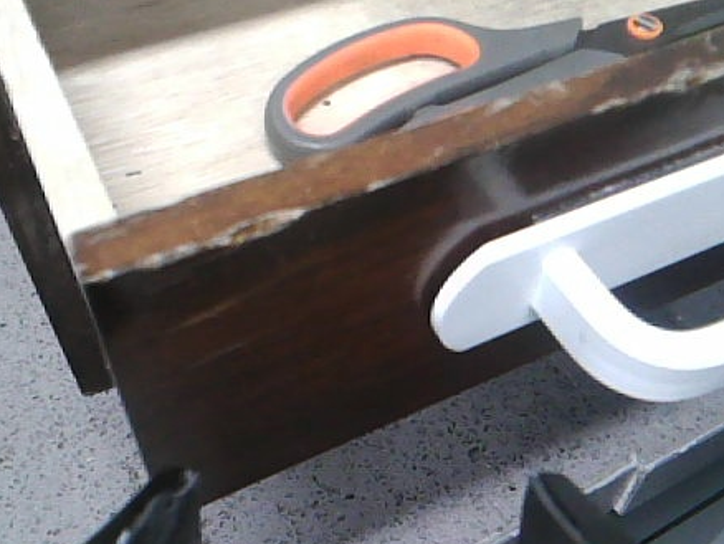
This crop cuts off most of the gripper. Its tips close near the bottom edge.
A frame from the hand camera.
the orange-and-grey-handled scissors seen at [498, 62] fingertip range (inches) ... 7.4
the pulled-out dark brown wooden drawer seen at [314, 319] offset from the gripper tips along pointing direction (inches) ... 1.1
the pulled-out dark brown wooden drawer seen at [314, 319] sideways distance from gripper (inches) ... 0.3 left
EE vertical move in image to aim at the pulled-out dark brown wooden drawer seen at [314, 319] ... up
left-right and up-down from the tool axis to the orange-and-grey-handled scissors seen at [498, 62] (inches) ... 1.8 right, then 2.0 up
